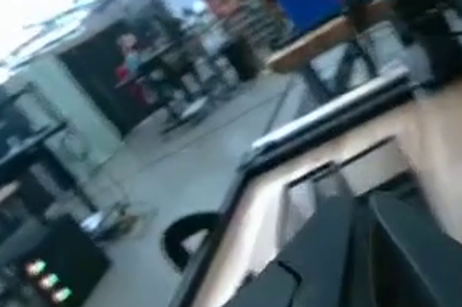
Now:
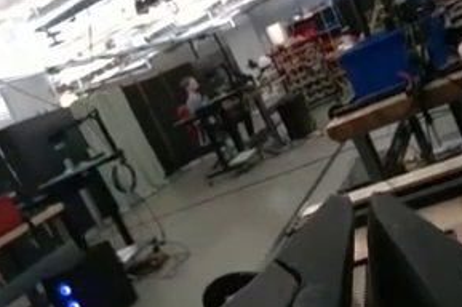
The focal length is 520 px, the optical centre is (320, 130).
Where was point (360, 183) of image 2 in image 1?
[308, 110]
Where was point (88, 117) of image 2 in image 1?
[23, 92]
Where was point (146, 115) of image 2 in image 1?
[87, 81]
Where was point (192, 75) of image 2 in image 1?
[128, 32]
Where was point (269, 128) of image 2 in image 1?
[216, 75]
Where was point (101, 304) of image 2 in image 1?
[75, 275]
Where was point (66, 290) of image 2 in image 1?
[36, 268]
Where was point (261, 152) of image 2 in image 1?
[212, 100]
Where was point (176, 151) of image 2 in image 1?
[125, 112]
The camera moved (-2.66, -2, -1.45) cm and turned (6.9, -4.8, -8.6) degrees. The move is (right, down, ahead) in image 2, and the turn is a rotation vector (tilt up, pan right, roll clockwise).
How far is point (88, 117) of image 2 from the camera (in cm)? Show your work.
Same point in image 1: (23, 92)
Lens distortion: small
Without the rotation = (23, 92) rotated by (-6.9, 4.8, 8.6) degrees = (84, 116)
Parallax in x = 84 - 88 = -4 px, too small to triangulate
Depth ≈ 454.7 cm
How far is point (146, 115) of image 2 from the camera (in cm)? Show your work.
Same point in image 1: (87, 81)
Lens distortion: small
Without the rotation = (87, 81) rotated by (-6.9, 4.8, 8.6) degrees = (144, 114)
Parallax in x = 144 - 146 = -2 px, too small to triangulate
Depth ≈ 547.5 cm
